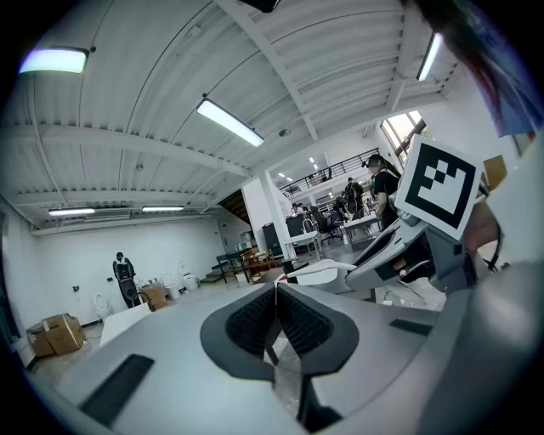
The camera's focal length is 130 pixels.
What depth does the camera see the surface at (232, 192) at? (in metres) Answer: 3.92
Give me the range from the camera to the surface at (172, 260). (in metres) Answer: 3.62
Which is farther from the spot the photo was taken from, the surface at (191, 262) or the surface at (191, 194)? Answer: surface at (191, 262)
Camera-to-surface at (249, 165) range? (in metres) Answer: 3.17
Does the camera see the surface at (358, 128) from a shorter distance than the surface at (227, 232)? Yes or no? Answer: Yes
